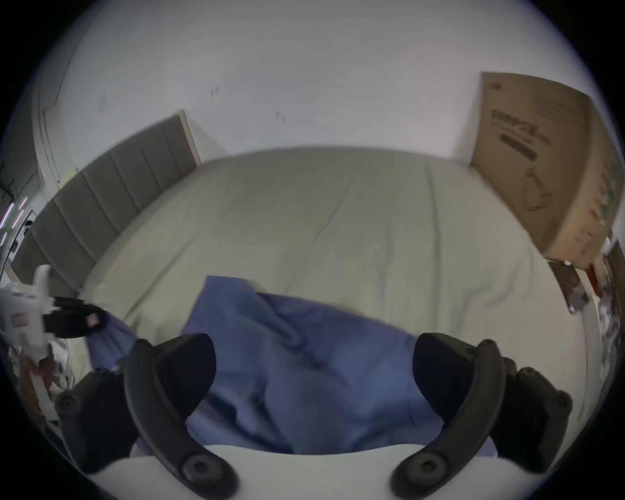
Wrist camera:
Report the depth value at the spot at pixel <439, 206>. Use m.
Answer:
0.390 meters
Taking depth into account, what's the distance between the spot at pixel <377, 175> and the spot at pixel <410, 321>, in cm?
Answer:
45.3 centimeters
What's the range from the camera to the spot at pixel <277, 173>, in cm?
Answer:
57.9 centimeters
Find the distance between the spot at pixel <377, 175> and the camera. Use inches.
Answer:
20.5 inches
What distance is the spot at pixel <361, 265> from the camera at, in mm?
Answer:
285 millimeters
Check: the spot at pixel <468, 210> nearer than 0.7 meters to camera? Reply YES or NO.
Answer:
YES
